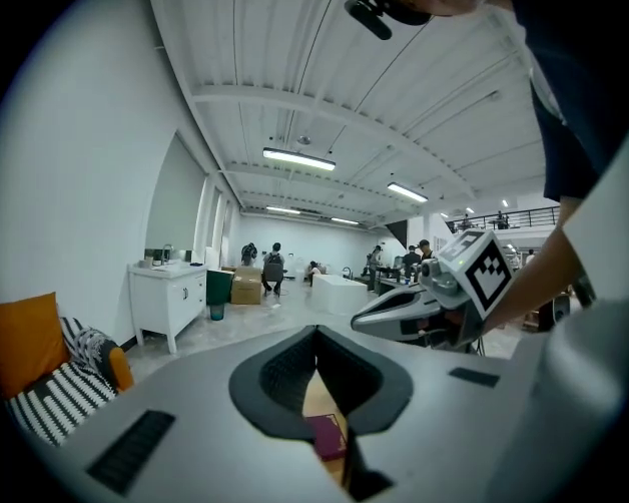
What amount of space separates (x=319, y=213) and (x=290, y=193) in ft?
3.746

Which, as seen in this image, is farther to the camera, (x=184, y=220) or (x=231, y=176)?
(x=231, y=176)

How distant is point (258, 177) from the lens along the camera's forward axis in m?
3.420

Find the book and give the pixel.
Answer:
(327,437)

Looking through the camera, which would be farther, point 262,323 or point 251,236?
point 251,236

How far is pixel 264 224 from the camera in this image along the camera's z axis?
4.688 metres

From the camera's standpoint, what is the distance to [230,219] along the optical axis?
415.8cm

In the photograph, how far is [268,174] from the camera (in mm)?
2993

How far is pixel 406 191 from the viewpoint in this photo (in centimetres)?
282.9

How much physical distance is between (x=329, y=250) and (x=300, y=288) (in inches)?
61.20

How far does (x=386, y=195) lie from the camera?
3.835m

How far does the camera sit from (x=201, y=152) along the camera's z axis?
6.181 ft

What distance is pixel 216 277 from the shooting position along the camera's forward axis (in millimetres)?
2207

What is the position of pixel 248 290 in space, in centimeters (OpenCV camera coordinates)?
(-125.0, 73.7, 270.4)

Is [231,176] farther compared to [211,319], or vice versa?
[231,176]

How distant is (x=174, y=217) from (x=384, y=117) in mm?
3253

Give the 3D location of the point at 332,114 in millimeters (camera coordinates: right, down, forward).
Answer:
(205, -1590, 1397)

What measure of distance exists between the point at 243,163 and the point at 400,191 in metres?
3.400

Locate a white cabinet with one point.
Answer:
(167, 299)
